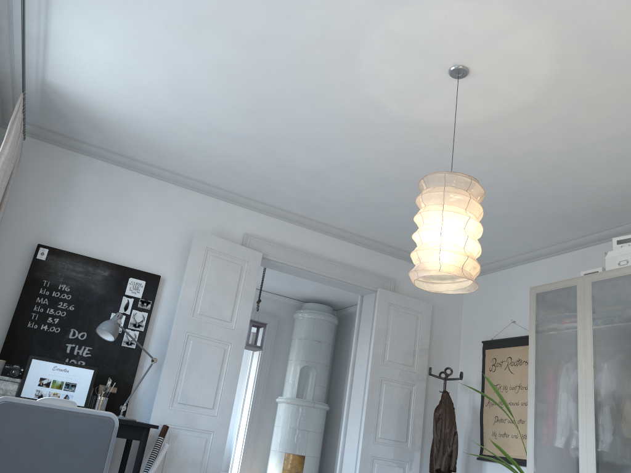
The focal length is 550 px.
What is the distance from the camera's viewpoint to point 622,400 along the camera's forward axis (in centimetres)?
570

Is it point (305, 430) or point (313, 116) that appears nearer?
point (313, 116)

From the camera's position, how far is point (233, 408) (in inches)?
458

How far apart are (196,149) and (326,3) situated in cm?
196

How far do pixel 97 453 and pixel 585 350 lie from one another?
3.09 m

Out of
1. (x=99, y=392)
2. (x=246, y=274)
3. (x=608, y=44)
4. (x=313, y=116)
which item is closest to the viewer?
(x=608, y=44)

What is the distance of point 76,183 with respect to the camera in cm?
445

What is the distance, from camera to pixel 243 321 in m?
4.73

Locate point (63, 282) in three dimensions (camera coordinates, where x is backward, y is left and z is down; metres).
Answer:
(-4.18, 1.93, 0.28)

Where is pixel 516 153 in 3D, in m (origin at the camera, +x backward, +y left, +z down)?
(-3.67, -1.35, -0.63)

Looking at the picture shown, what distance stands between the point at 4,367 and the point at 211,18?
261 centimetres

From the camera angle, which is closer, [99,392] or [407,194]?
[99,392]

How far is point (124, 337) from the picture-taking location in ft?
14.1

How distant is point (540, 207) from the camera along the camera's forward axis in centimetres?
435

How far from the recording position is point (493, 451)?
5.03m

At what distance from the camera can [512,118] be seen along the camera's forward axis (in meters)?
3.32

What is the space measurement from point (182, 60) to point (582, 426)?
11.2 feet

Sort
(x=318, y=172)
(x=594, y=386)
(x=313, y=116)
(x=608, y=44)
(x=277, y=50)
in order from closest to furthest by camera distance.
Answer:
(x=608, y=44)
(x=277, y=50)
(x=313, y=116)
(x=318, y=172)
(x=594, y=386)

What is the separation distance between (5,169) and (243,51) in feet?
5.86

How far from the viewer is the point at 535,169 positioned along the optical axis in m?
3.83

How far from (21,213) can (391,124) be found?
9.49ft

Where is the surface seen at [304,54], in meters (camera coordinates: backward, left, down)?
(-3.06, 0.06, -1.08)
